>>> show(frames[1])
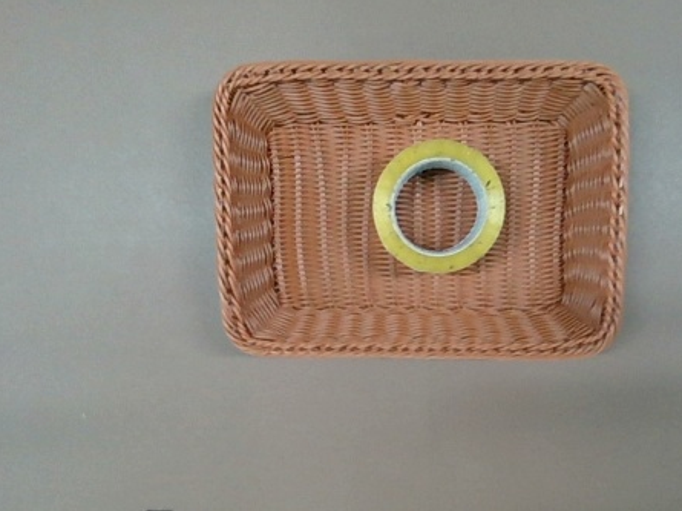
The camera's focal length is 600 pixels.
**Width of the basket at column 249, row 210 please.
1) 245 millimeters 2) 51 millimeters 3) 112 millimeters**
1

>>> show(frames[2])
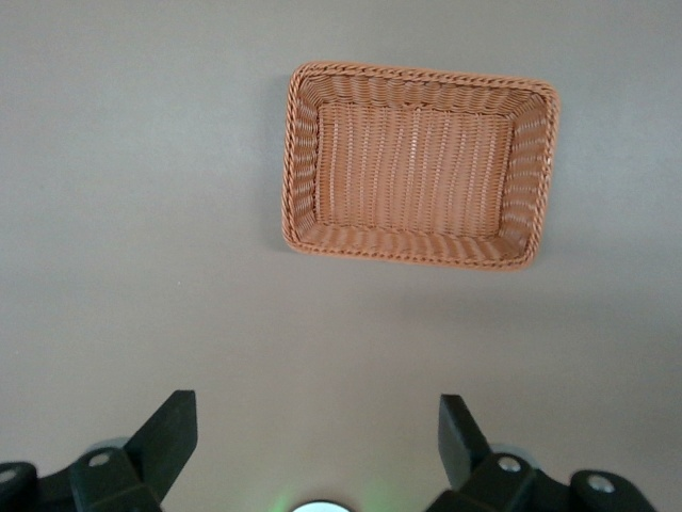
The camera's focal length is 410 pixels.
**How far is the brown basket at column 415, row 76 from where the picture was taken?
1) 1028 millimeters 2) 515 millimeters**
2

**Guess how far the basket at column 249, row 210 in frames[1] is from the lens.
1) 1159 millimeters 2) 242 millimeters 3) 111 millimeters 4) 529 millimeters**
4

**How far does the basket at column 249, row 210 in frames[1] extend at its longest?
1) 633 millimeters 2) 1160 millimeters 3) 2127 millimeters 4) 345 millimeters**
4

